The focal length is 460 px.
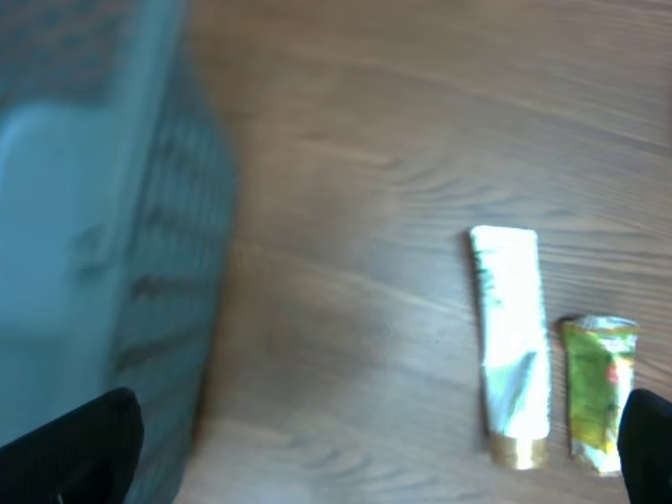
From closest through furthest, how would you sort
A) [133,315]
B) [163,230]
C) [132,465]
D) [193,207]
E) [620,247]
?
[132,465] < [133,315] < [163,230] < [193,207] < [620,247]

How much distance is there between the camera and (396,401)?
42.6 centimetres

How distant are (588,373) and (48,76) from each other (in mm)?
539

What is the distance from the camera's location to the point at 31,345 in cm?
43.6

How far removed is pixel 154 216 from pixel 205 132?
110 mm

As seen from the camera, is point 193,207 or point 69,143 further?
point 69,143

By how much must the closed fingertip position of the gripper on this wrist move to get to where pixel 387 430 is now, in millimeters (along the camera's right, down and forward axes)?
(42, 134, 329)

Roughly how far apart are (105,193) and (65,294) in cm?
32.8

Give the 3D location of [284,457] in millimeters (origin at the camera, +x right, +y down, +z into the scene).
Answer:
(-47, 191, 427)

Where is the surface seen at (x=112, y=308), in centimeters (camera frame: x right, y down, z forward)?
(-8.0, 2.0, 17.0)

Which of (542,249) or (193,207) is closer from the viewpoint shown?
(193,207)

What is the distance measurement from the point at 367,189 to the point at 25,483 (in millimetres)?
397

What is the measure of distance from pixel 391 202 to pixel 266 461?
10.70 inches

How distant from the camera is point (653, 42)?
44.5 cm

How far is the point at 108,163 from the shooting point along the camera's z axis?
166mm

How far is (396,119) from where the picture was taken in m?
0.452

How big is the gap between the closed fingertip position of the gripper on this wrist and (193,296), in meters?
0.259

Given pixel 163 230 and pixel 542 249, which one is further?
pixel 542 249

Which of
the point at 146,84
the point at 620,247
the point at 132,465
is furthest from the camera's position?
the point at 620,247

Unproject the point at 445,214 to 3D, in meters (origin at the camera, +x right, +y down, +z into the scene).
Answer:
(0.108, -0.036, 0.440)

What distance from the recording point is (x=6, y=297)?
44.1 centimetres

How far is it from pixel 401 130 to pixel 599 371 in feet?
0.949

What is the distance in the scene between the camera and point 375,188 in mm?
447

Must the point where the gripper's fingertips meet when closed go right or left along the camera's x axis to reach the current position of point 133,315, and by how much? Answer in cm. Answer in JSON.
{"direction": "left", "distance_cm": 9.3}

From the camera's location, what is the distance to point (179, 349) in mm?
312

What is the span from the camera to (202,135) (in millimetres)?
298

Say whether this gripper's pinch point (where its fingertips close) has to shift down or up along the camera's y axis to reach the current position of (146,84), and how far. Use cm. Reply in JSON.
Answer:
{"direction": "up", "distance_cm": 9.5}
